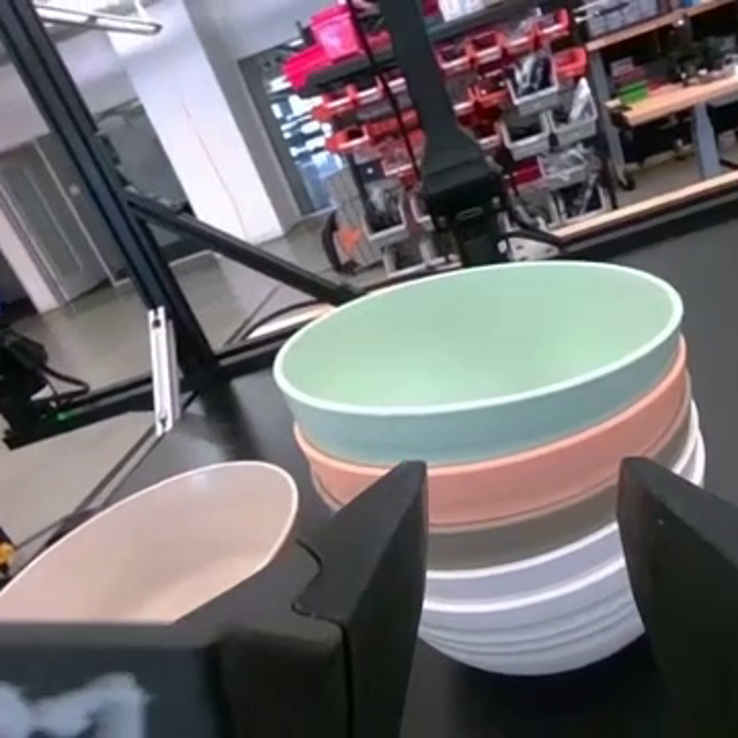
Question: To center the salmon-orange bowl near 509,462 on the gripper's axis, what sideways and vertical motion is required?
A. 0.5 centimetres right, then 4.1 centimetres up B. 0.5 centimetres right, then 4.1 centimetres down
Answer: B

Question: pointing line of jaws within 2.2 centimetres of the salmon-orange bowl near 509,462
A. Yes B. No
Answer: B

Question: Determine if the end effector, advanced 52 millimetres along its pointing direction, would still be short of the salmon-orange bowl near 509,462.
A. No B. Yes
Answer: B

